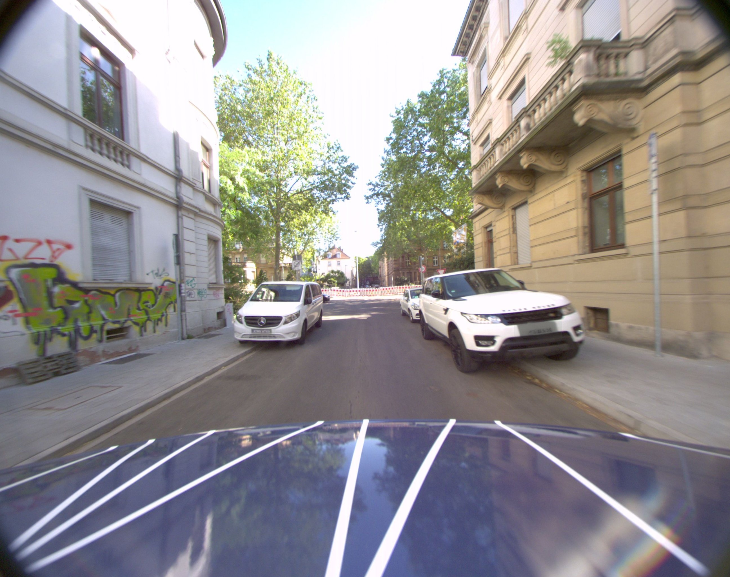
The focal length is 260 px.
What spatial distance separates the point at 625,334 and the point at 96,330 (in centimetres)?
1100

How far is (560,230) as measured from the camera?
6.80 m

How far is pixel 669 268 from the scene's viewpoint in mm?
4360

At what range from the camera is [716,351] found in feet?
12.9

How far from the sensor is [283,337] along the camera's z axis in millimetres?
6745

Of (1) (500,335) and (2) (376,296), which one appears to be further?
(2) (376,296)

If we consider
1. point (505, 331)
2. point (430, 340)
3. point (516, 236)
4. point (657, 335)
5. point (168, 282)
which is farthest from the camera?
point (516, 236)

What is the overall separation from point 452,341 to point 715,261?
4.16 metres

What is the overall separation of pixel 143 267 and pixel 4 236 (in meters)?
2.63

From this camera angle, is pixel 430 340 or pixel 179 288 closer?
pixel 430 340

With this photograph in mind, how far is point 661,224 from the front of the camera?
4425mm

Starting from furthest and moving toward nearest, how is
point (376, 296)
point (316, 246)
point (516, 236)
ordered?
1. point (316, 246)
2. point (376, 296)
3. point (516, 236)

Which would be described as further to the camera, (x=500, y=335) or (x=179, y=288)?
(x=179, y=288)

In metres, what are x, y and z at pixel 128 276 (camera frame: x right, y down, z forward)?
(-6.08, -0.37, 6.54)

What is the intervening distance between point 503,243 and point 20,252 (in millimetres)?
12398

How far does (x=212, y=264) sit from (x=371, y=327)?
695 centimetres

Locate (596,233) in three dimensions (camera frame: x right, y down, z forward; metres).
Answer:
(5.46, -1.37, 6.09)

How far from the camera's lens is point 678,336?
4.16 m

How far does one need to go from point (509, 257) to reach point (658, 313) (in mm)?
5098

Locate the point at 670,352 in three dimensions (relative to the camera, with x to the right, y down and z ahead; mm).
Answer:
(5069, 1017, 4270)

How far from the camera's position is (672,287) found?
4.34 meters

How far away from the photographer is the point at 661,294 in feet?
14.7

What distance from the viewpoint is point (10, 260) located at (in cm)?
435
